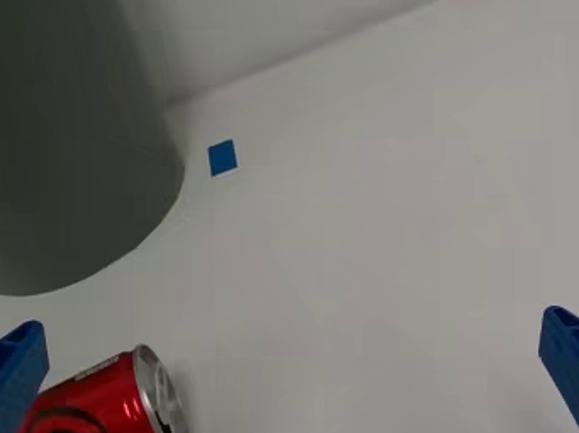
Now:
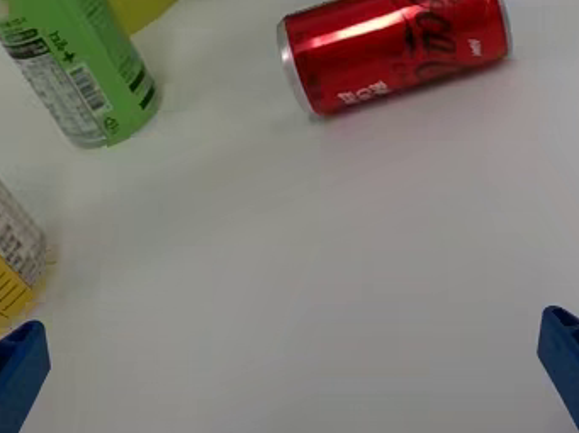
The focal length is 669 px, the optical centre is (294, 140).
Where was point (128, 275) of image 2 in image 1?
out of view
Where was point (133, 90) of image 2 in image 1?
out of view
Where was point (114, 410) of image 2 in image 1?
out of view
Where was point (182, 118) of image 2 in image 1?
out of view
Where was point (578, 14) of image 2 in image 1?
[270, 377]
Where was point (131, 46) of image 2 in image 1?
out of view
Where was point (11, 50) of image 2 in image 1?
out of view
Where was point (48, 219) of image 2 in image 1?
out of view
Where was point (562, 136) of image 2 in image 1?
out of view
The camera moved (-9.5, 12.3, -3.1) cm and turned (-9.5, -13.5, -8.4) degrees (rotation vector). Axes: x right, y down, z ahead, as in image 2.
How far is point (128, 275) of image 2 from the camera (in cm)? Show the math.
In image 1: out of view, so can't triangulate
Depth by eye ≈ 30.3 cm
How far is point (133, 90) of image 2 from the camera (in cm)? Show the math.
In image 1: out of view, so can't triangulate
Depth by eye ≈ 38.7 cm
